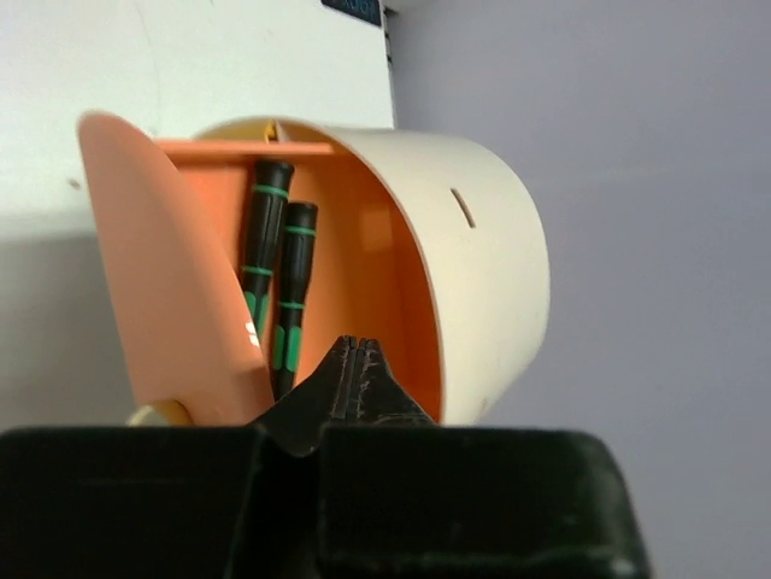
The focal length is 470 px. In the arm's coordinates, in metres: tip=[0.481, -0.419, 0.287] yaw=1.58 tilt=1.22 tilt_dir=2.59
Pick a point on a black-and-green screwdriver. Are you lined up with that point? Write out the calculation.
Black-and-green screwdriver: pixel (271, 174)
Going straight down, the gripper lands at: (30, 327)
Gap right in the image ≈ 0.022 m
Gap up in the image ≈ 0.071 m
Image right, in the arm's axes = (cos(yaw), sin(yaw)) = (cos(1.58), sin(1.58)) = (-0.009, 1.000)
Image up, in the arm's axes = (-sin(yaw), cos(yaw)) = (-1.000, -0.009)
Move = gap right × image right + gap up × image up = 0.022 × (-0.009, 1.000) + 0.071 × (-1.000, -0.009) = (-0.071, 0.021) m
Target = tip + move = (0.481, -0.419) + (-0.071, 0.021) = (0.410, -0.398) m
Distance to move = √((-0.071)² + 0.021²) = 0.074 m
Lined up (within 0.02 m)? 0.074 ≥ 0.02, so no
